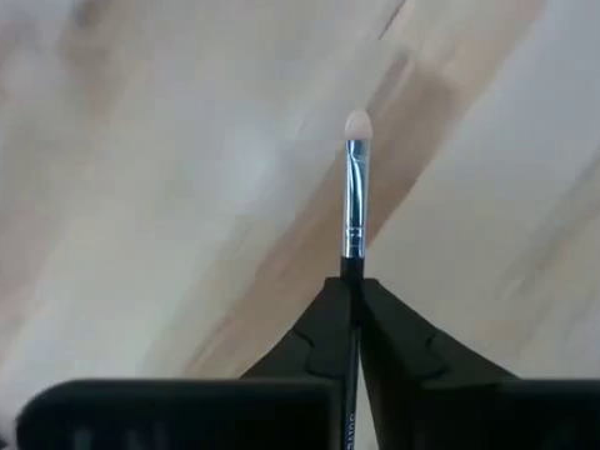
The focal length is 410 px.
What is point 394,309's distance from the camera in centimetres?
8.4

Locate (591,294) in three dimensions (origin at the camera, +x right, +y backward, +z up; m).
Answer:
(0.105, -0.139, -0.025)

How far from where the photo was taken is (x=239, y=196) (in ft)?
0.487

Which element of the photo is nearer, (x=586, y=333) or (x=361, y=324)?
(x=361, y=324)

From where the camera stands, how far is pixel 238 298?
0.152 meters

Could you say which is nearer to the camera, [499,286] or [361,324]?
[361,324]

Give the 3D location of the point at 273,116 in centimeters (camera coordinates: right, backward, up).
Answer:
(-0.9, -14.5, 3.8)

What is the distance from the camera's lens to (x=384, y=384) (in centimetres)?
7.7

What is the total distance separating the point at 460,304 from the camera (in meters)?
0.144

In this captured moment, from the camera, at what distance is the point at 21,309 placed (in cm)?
16.1

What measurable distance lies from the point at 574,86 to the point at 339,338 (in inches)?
4.99

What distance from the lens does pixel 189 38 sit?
14.5cm

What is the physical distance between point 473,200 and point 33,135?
163mm

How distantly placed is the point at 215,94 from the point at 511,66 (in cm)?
10.4

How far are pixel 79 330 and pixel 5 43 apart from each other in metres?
0.110

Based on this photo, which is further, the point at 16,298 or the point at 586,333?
the point at 16,298

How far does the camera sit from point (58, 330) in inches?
6.30
